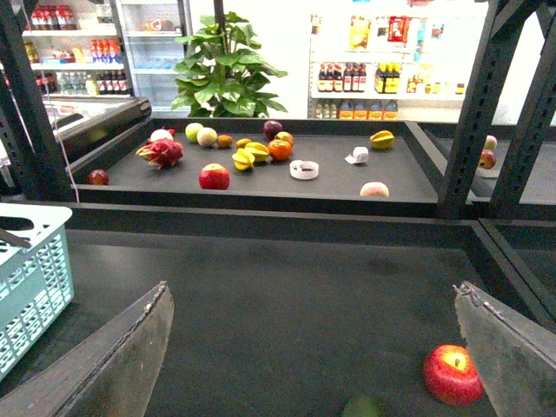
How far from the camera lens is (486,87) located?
2.170 feet

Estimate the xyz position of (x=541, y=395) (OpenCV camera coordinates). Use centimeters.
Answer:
(5.5, 3.8, 7.1)

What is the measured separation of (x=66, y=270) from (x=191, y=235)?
298mm

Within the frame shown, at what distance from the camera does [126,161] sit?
1261 millimetres

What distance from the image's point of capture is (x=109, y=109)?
4.614ft

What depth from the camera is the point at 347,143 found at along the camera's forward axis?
1396 mm

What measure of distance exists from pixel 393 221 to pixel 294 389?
44.2cm

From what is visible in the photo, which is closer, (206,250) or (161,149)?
(206,250)

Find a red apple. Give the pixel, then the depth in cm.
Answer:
(452, 373), 46.8 cm

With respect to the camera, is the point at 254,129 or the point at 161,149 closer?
the point at 161,149

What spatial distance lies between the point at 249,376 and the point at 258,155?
843 mm

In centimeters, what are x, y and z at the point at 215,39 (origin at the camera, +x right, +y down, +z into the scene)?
(-40.3, -112.0, 222.2)

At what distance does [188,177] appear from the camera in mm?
1144

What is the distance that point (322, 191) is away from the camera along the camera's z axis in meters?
1.058

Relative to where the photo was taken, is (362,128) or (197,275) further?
(362,128)

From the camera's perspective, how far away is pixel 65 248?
0.602 m

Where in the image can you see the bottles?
(347, 78)

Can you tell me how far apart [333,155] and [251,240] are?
59.4 cm

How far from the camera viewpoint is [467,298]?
3.70 inches
